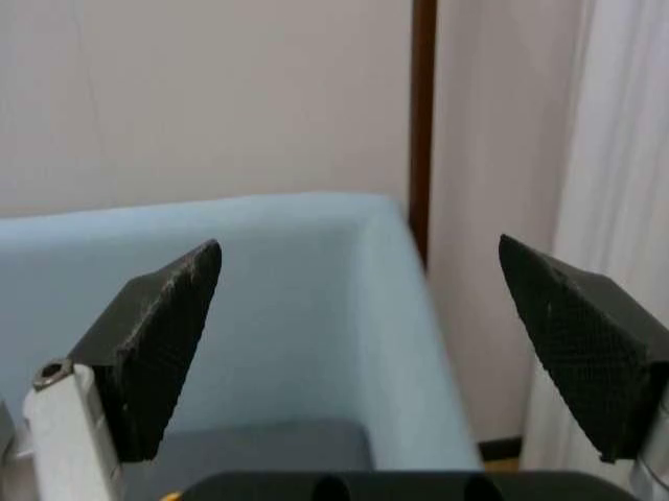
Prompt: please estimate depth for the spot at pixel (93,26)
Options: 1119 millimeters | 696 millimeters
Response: 696 millimeters

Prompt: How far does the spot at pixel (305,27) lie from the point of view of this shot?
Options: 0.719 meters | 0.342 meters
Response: 0.719 meters

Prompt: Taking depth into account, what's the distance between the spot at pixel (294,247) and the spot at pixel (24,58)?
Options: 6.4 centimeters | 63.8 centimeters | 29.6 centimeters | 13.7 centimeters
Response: 63.8 centimeters

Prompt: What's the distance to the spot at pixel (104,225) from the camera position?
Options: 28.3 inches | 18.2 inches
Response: 28.3 inches

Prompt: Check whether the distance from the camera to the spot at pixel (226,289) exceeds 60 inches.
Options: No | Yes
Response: No

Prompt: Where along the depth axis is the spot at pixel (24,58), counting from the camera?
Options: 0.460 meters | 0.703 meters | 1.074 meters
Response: 0.703 meters

